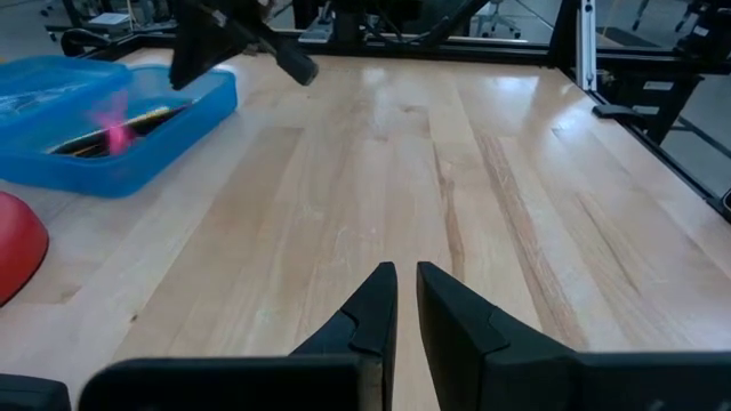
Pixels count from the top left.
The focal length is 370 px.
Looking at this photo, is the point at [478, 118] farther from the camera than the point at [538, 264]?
Yes
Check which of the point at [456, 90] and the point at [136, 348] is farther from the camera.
The point at [456, 90]
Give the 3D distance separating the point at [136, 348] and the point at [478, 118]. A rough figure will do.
41 centimeters
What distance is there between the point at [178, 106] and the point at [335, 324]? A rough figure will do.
42 centimeters
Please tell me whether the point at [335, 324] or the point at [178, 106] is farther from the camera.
The point at [178, 106]
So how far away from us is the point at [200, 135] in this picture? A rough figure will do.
38 centimeters
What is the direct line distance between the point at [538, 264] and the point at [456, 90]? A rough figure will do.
33 centimeters
